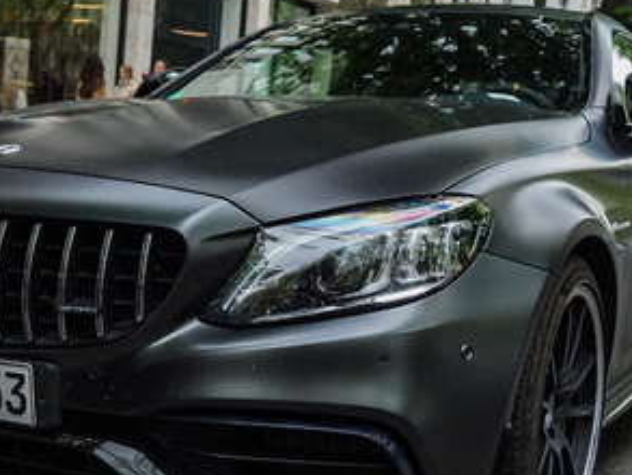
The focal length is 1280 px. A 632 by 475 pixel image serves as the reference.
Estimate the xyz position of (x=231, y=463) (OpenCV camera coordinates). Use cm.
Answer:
(-18, 48, 269)

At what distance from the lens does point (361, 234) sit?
2.71 meters

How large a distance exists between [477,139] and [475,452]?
0.81 m

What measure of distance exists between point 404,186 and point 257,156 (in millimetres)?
347

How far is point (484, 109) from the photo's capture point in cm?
365

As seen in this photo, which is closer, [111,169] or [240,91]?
[111,169]

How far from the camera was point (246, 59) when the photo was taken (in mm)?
4716

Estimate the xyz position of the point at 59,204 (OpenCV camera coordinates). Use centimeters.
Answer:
(-56, -7, 279)

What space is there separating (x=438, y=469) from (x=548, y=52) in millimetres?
1990

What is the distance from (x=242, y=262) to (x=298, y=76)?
178 cm

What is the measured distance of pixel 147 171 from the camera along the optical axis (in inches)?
113

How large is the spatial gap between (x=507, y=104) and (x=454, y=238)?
111cm

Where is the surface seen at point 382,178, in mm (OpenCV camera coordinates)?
(146, -129, 2845)

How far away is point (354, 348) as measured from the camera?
8.56 feet

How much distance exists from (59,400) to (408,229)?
2.72 ft

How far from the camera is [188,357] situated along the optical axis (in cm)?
262

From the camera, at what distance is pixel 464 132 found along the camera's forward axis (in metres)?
3.21

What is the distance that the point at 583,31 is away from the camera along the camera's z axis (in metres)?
4.47

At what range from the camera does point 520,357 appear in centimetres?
292

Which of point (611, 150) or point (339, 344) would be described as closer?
point (339, 344)
